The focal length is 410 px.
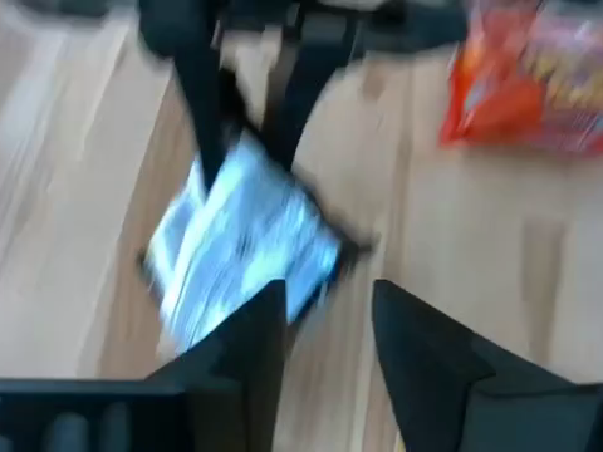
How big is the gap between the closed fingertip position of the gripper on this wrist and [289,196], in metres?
0.053

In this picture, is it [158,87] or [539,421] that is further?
[158,87]

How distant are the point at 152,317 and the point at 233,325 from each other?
0.196 metres

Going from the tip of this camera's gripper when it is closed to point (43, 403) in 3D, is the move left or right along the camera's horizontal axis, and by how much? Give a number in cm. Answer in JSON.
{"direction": "left", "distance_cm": 3.1}

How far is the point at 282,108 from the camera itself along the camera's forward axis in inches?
6.59

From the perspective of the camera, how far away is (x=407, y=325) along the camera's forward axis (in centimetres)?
8.1

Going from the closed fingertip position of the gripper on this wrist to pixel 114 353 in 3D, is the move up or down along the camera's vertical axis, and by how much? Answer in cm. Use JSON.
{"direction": "down", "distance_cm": 5.7}

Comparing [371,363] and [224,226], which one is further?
[371,363]

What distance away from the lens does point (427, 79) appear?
318mm

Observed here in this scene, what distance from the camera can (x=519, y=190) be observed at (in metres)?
0.293

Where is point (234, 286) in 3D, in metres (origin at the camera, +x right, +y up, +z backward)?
(-0.026, -0.024, -0.159)

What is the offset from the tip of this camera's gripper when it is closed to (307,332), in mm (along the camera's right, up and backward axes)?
(-6, -46, -145)

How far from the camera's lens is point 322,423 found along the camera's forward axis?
239 mm

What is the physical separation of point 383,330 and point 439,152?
9.15 inches

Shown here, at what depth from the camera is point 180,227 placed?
0.178m

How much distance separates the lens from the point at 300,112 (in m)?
0.169

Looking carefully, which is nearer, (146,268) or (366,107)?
(146,268)

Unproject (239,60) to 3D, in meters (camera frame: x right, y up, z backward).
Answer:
(-0.048, 0.127, -0.312)

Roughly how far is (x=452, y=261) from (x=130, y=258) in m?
0.213

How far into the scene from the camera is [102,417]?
0.035 meters

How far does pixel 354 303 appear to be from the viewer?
26.2 centimetres

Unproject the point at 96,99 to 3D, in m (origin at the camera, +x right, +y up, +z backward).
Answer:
(-0.150, 0.092, -0.295)

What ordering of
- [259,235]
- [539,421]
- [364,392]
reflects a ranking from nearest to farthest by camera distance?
[539,421], [259,235], [364,392]

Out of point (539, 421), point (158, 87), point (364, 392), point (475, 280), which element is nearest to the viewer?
point (539, 421)

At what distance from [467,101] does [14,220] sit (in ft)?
1.033

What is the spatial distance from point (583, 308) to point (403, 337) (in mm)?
252

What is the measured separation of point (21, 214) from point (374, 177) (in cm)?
24.0
